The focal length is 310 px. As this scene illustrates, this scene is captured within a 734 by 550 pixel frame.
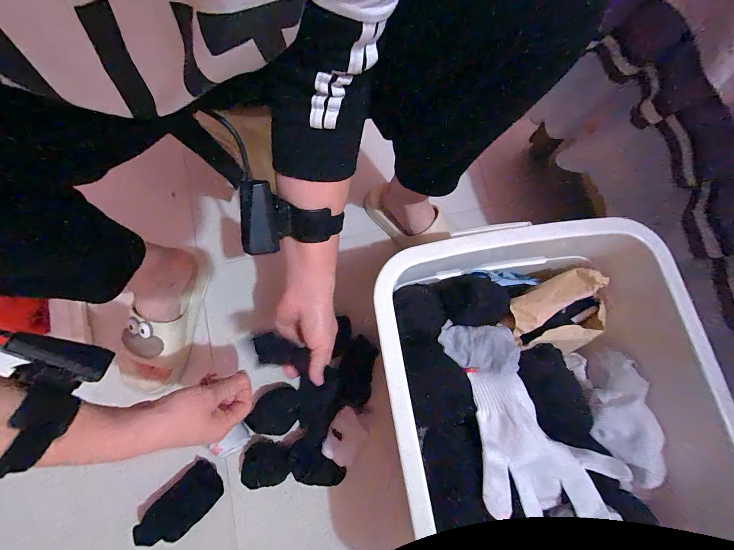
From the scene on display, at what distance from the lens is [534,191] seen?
0.656 metres

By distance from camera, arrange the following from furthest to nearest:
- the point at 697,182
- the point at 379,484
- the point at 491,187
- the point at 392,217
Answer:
the point at 491,187, the point at 392,217, the point at 379,484, the point at 697,182

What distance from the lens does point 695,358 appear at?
1.057 feet

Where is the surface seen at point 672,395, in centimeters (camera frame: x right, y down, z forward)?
(34.1, 13.5, 34.5)

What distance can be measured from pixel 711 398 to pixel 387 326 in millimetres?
338

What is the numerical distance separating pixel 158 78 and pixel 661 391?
0.555 m

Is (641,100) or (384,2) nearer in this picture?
(384,2)

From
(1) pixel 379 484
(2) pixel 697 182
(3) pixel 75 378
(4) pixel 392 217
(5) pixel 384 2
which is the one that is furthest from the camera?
(4) pixel 392 217

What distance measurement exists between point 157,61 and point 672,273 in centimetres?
49.8

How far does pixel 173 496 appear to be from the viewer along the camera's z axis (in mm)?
474

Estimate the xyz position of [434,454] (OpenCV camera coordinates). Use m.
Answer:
(0.071, 0.189, 0.326)

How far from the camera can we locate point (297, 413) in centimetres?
51.0

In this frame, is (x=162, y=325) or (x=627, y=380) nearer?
(x=627, y=380)

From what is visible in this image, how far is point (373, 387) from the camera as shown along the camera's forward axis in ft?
1.721

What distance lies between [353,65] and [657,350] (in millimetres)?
433

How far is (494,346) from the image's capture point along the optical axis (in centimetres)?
34.2

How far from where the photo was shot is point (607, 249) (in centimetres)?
38.6

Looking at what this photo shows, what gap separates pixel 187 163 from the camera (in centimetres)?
61.4

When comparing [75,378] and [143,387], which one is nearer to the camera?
[75,378]

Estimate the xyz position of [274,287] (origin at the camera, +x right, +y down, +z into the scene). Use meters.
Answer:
(-0.173, 0.023, 0.575)

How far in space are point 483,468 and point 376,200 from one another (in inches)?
17.76

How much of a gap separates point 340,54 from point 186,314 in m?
0.480

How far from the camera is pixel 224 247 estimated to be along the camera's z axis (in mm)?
596
